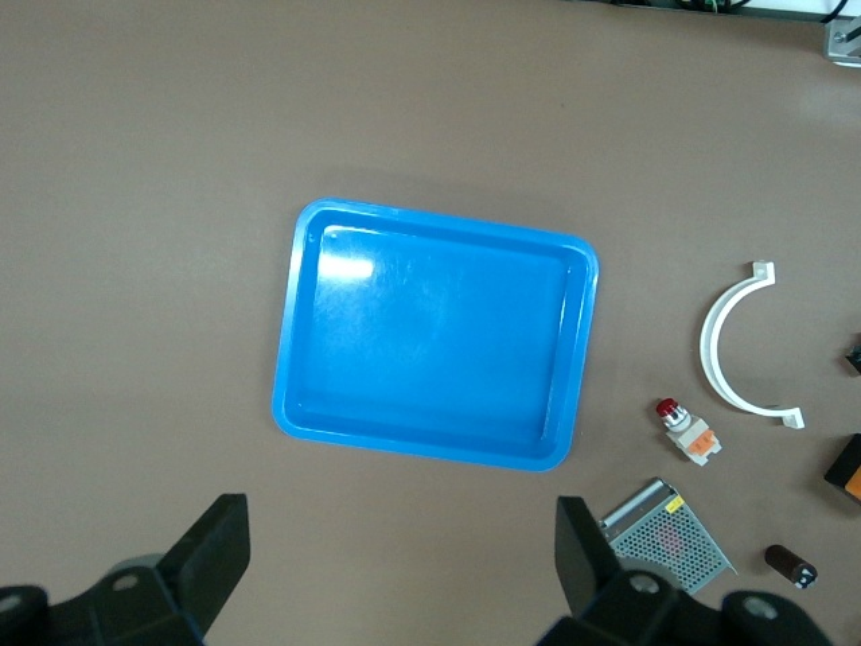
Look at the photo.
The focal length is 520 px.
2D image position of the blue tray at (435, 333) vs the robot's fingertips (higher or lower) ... higher
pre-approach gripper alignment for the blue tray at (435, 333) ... right 0.010 metres, then up 0.019 metres
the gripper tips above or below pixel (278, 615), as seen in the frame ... above
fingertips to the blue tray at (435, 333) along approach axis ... 0.437 metres
